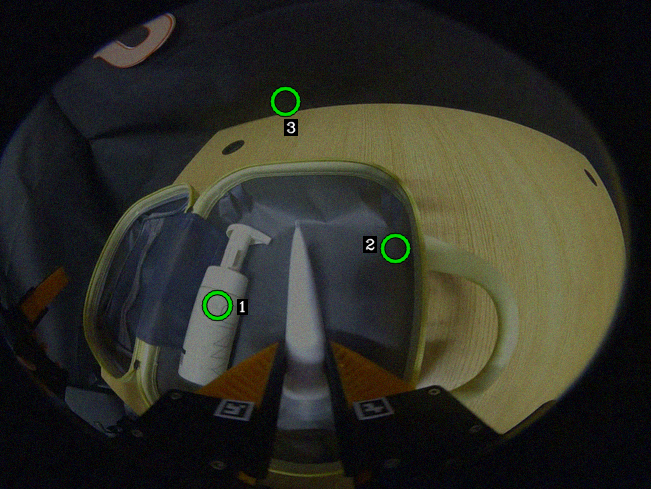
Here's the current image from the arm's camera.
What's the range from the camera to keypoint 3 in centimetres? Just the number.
40.5
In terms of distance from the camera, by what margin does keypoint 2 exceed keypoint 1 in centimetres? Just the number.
3.6
